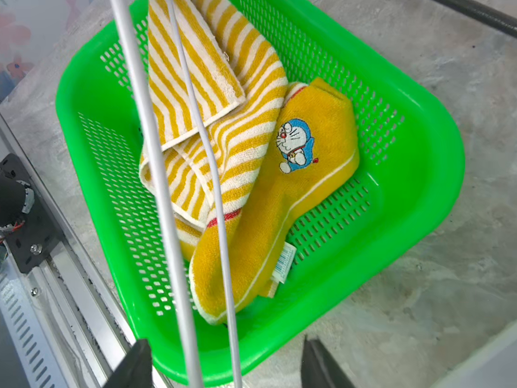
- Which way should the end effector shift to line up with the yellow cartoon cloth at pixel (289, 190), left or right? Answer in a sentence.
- Relative to the end effector, the yellow cartoon cloth at pixel (289, 190) falls on the right.
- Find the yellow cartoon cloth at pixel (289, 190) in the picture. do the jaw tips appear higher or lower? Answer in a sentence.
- The jaw tips are lower in the picture.
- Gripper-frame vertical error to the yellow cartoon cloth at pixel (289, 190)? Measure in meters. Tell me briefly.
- You'd move 0.053 meters down.
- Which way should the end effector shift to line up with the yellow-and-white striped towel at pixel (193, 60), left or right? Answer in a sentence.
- Relative to the end effector, the yellow-and-white striped towel at pixel (193, 60) falls on the left.
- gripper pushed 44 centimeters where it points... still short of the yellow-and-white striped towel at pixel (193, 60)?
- No
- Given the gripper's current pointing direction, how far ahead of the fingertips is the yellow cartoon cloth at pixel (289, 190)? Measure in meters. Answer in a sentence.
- In the gripper's forward direction, the gap from the tips to the yellow cartoon cloth at pixel (289, 190) measures 0.199 meters.
